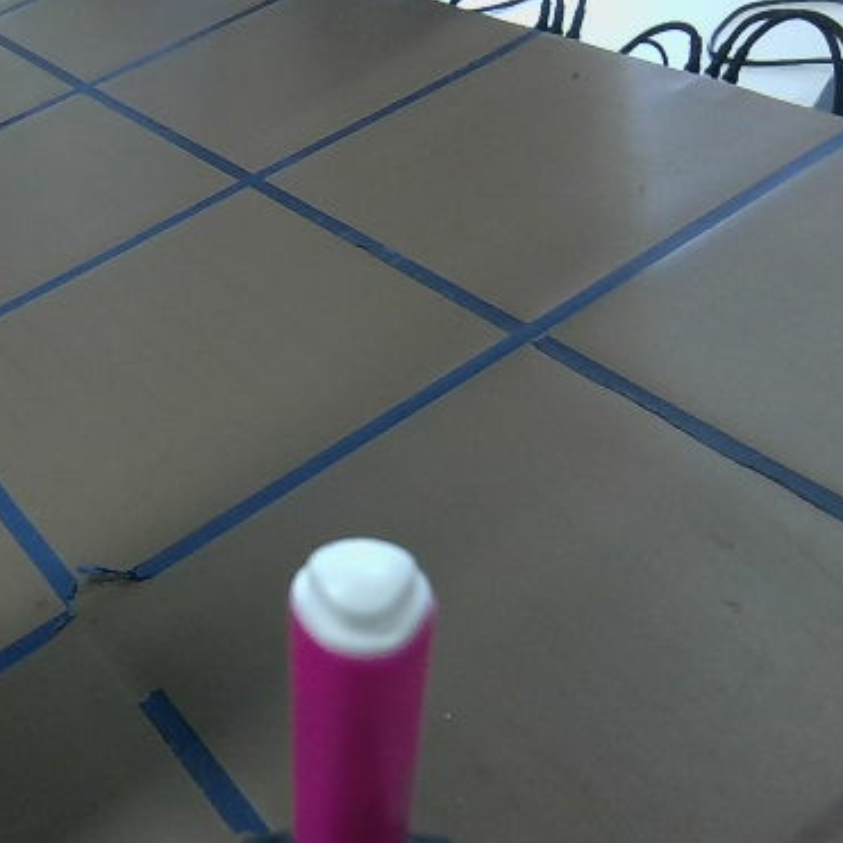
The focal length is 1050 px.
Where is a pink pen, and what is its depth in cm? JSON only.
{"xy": [364, 605], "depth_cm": 10.6}
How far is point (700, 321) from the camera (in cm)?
47.0
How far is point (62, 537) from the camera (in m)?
0.46
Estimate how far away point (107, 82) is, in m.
0.80
